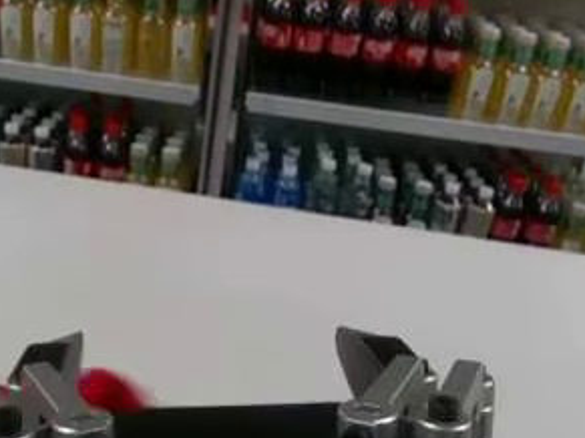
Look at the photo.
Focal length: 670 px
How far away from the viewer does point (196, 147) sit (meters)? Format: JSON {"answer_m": 1.376}
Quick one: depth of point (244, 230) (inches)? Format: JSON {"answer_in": 23.0}
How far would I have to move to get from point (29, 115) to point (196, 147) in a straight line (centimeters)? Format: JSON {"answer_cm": 45.2}
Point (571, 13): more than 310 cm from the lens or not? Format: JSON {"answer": false}
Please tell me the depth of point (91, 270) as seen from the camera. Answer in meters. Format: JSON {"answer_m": 0.473}
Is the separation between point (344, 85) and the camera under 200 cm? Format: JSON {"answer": true}
